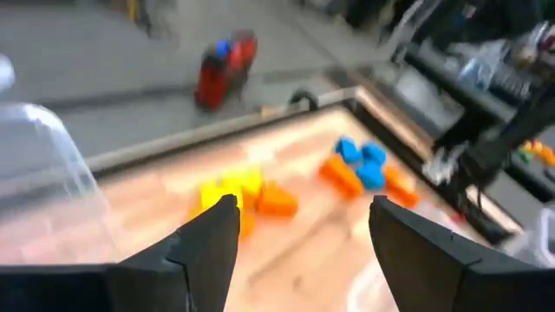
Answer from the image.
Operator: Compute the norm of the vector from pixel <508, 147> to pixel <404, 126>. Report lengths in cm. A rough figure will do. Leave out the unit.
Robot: 31
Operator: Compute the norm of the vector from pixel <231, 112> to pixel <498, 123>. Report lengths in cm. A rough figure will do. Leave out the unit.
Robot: 148
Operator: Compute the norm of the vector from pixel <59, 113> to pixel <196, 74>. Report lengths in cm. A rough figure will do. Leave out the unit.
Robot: 90
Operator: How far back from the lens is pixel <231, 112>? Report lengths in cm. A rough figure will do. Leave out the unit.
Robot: 193
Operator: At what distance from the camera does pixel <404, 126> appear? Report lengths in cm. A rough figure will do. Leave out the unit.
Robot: 87
